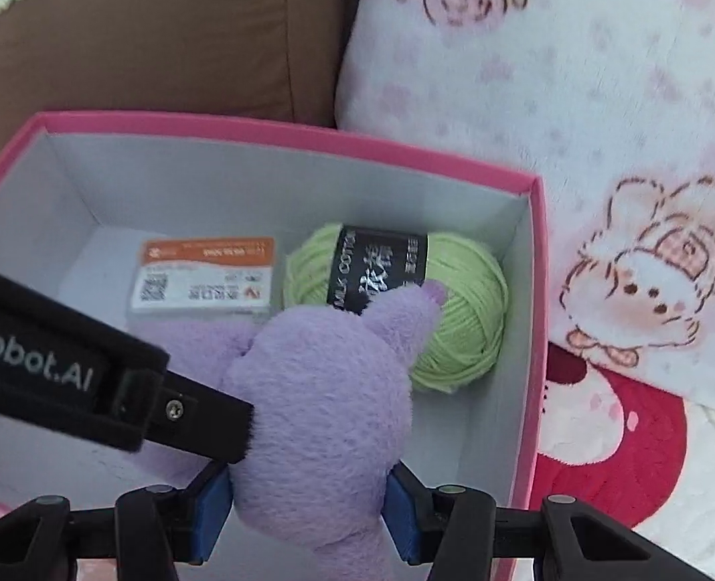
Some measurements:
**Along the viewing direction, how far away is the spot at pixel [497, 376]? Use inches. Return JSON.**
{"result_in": 9.0}

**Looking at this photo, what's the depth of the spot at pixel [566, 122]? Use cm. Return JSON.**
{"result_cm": 21.0}

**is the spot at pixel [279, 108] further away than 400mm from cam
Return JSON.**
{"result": false}

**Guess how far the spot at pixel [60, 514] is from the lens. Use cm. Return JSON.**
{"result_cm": 7.1}

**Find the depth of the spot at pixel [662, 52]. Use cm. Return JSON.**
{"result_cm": 16.9}

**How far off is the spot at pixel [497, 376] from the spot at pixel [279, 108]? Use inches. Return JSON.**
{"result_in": 6.9}

